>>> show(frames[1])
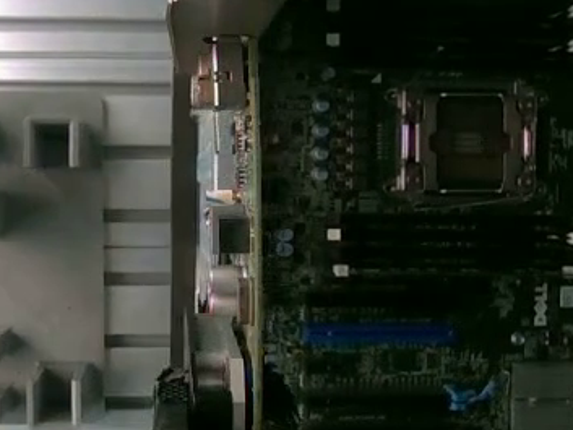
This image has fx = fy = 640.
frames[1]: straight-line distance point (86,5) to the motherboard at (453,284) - 287 millimeters
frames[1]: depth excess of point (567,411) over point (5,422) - 63 millimeters
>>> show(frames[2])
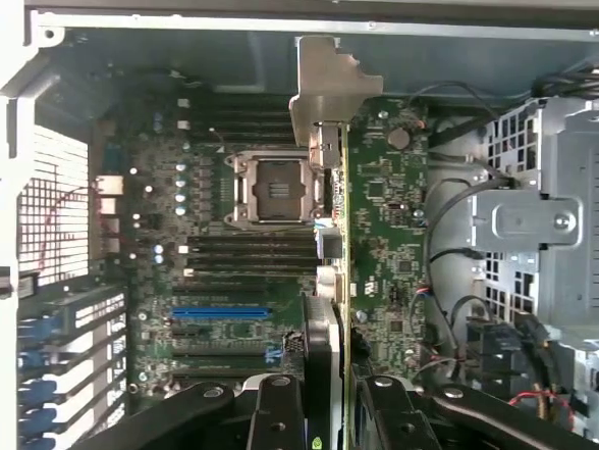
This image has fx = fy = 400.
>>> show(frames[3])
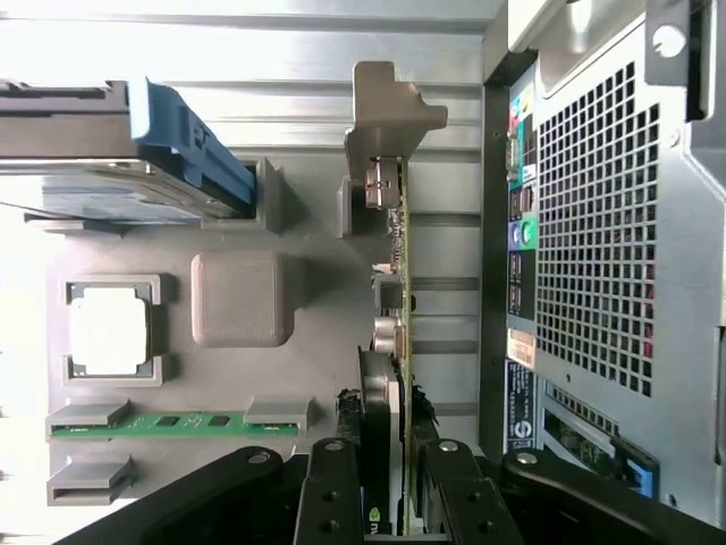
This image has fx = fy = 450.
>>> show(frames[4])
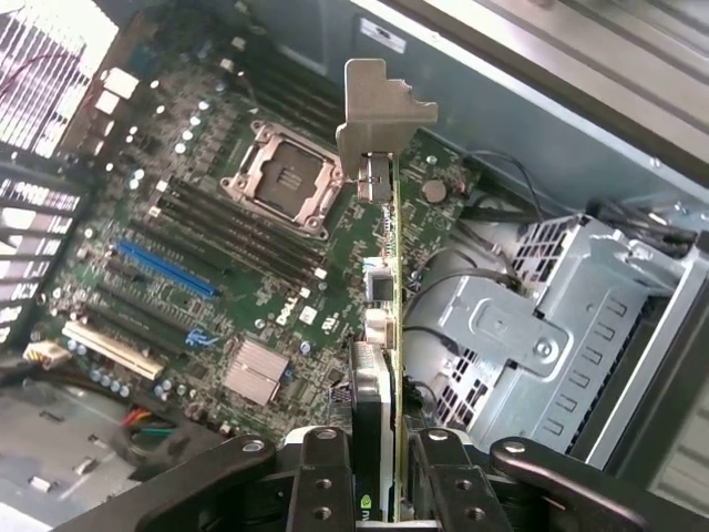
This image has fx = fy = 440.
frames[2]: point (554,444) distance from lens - 77 millimeters
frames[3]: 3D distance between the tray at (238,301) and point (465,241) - 181 millimeters
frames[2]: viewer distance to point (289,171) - 382 millimeters
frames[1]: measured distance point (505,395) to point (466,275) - 80 millimeters
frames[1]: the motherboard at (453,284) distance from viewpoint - 413 millimeters
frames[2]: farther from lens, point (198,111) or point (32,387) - Point (198,111)
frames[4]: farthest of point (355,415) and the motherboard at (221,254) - The motherboard at (221,254)
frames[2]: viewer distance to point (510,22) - 239 millimeters
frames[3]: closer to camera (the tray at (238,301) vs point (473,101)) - The tray at (238,301)
